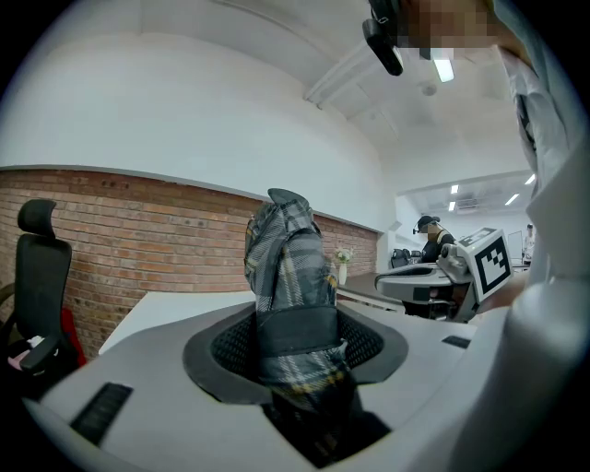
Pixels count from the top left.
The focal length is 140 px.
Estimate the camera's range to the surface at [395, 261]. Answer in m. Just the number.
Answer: 2.181
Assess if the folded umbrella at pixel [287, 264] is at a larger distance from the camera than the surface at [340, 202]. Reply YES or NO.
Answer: NO
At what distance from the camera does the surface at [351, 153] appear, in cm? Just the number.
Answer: 172.8
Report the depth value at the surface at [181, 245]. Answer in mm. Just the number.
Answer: 766
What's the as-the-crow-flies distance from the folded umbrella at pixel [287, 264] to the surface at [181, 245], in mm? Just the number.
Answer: 1005
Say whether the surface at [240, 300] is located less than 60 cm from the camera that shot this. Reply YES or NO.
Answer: NO
